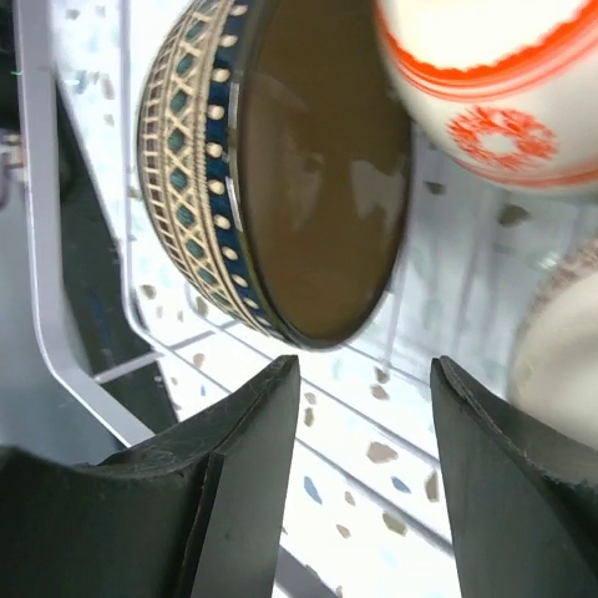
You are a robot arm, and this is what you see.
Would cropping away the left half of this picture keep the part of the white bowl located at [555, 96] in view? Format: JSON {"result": "yes"}
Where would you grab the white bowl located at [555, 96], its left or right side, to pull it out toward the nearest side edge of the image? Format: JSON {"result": "right"}
